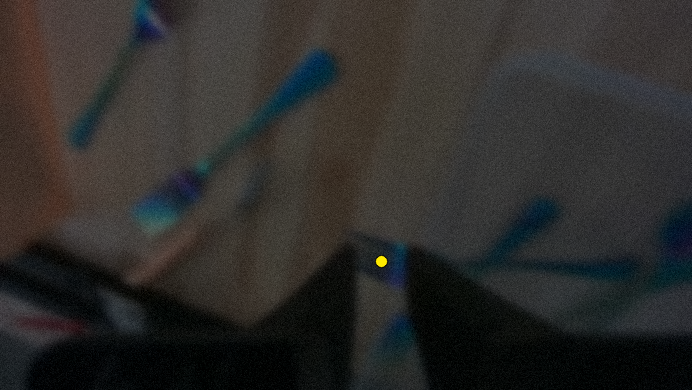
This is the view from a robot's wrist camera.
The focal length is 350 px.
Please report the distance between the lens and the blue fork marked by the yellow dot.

26.0 centimetres

